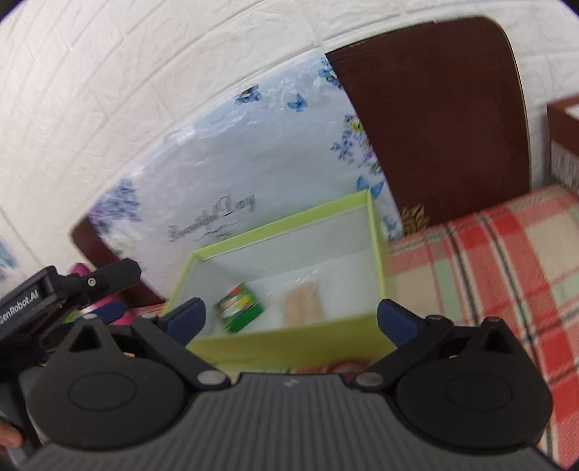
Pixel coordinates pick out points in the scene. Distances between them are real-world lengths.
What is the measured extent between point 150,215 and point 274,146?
0.23 metres

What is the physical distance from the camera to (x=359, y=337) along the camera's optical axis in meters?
0.20

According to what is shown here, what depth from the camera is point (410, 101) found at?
0.772ft

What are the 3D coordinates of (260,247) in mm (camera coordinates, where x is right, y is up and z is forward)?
(-41, -19, 367)

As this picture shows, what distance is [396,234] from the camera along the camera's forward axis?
13.35 inches

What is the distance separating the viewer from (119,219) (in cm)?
39.5

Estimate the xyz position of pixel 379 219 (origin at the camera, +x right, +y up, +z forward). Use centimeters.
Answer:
(10.5, 1.7, 30.4)

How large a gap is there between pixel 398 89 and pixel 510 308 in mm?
244

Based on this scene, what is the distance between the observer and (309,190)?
0.32 meters

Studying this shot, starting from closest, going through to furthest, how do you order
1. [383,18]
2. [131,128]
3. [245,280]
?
[383,18] < [131,128] < [245,280]

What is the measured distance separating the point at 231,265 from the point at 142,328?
0.33m

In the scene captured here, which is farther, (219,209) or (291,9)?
(219,209)

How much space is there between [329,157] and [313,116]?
0.05 meters

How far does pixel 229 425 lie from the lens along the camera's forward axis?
0.134 feet

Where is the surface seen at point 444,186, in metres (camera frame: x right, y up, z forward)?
(0.187, 0.058, 0.285)

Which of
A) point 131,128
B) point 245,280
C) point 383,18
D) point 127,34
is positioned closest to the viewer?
point 383,18

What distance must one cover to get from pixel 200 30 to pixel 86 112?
9.24 inches

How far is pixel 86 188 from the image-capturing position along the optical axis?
1.305 ft

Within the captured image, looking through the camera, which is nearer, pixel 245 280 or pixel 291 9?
pixel 291 9

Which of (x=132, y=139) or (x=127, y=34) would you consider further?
(x=132, y=139)

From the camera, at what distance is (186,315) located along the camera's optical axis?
0.350ft

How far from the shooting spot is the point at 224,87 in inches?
10.83

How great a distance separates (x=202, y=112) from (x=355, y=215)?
0.22 meters
